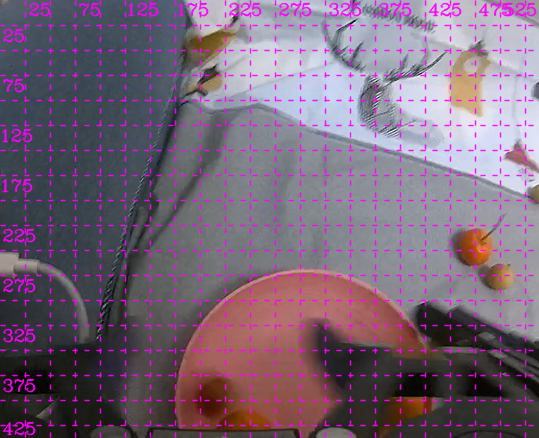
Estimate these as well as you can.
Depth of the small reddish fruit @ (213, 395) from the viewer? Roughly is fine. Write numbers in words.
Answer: Two hundred fifty millimetres.
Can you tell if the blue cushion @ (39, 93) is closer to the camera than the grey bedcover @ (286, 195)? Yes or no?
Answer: Yes.
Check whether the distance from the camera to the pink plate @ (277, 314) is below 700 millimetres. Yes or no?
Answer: Yes.
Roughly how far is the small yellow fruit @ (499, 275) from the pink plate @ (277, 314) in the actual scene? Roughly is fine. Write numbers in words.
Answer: Two hundred fifty-three millimetres.
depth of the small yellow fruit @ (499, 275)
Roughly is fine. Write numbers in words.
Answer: Three hundred sixty millimetres.
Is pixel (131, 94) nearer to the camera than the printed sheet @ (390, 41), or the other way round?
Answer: Pixel (131, 94).
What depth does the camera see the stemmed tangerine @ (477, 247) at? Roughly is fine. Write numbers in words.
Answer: Three hundred seventy-one millimetres.
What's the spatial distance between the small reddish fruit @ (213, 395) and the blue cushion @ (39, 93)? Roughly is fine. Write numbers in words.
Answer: Two hundred thirty-nine millimetres.
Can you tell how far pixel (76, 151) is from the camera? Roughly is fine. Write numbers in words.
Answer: Two hundred thirteen millimetres.
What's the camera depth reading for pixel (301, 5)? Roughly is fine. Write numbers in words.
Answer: Four hundred seventy-five millimetres.
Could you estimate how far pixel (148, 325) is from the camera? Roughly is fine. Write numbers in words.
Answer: Two hundred sixty-five millimetres.
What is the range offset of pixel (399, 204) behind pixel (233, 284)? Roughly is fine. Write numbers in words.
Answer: One hundred millimetres.
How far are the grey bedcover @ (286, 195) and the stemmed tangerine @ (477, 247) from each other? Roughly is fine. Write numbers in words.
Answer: Two hundred fourteen millimetres.
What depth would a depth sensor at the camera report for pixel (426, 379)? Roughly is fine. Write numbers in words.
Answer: Eighty-three millimetres.
